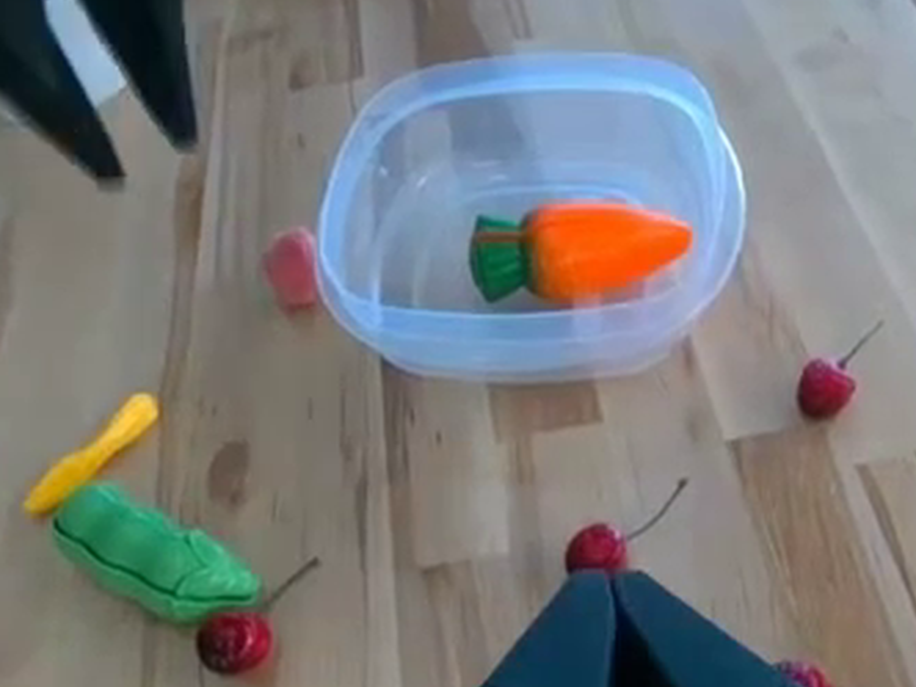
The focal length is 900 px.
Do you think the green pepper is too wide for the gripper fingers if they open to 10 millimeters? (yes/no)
yes
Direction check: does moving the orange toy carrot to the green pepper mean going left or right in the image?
left
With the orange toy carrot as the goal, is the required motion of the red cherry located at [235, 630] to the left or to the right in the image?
right
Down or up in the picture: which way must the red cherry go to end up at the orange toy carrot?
up
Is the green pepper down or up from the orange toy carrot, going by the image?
down
